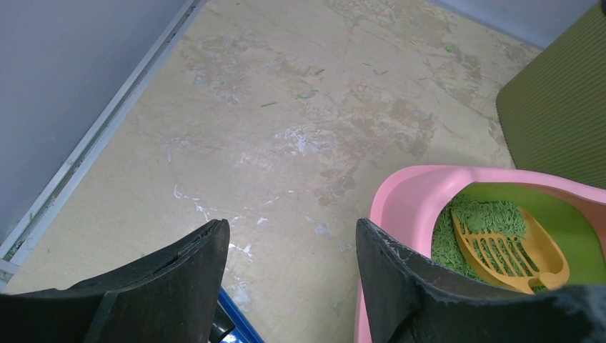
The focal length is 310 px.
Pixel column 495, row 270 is 53 mm above the floor.
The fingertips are 228 mm off the floor.
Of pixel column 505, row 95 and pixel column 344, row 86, pixel column 344, row 86 is lower.
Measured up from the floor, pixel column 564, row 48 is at 123 mm.
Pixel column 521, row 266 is 43 mm above the floor.
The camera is 376 mm above the floor.
